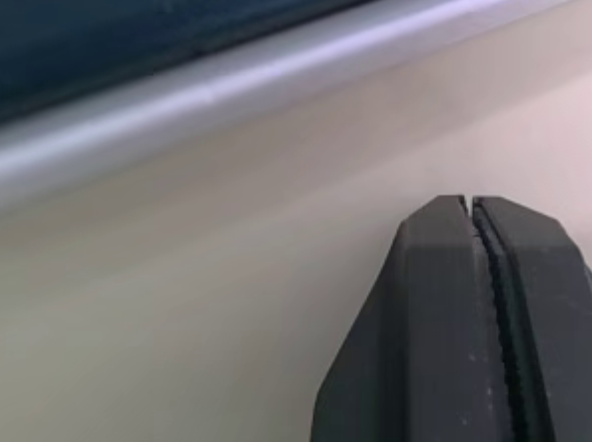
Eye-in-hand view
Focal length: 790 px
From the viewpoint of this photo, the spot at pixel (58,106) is 8.5cm away.
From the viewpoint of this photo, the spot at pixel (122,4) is 8.0cm away.
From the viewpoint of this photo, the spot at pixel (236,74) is 8.9cm away.
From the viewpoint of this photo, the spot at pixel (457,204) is 8.6cm away.
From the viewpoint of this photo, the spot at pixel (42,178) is 8.8cm away.
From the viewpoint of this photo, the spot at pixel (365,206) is 9.8cm away.
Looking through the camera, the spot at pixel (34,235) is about 9.2cm away.
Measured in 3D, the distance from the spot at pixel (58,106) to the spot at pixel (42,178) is 0.9cm.
